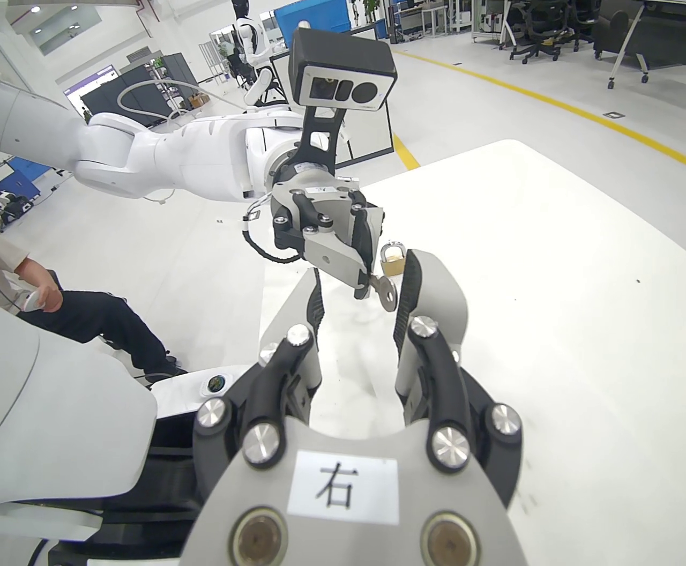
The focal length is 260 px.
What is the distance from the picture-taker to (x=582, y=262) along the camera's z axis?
320 millimetres

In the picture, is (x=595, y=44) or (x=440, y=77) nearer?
(x=595, y=44)

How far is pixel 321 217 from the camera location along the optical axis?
192mm

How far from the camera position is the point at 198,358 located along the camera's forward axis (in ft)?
4.79

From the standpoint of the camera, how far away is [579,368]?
24.6cm

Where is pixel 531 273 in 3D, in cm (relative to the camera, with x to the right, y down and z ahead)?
(24.3, 0.6, 33.1)

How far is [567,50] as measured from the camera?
3.16 metres

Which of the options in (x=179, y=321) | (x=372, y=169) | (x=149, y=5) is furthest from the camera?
(x=149, y=5)

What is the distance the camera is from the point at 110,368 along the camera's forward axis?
385 millimetres

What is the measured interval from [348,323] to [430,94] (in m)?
3.86

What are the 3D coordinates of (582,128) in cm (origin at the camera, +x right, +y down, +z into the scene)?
(177.7, -105.8, 181.8)

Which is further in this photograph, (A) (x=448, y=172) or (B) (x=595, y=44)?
(B) (x=595, y=44)

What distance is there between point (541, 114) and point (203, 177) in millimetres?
2871

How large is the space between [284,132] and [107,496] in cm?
52.6

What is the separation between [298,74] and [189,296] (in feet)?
6.77

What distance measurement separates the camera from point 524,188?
0.44 m

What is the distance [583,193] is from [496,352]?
323mm

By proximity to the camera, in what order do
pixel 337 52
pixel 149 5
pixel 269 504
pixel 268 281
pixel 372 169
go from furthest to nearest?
1. pixel 149 5
2. pixel 372 169
3. pixel 268 281
4. pixel 337 52
5. pixel 269 504

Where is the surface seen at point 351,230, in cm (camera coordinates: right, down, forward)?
(0.5, -3.1, 20.4)

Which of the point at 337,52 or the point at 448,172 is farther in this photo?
the point at 448,172

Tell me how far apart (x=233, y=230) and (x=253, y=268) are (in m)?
0.66

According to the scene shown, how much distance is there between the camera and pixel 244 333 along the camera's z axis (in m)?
1.49

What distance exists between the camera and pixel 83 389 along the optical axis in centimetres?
32.0
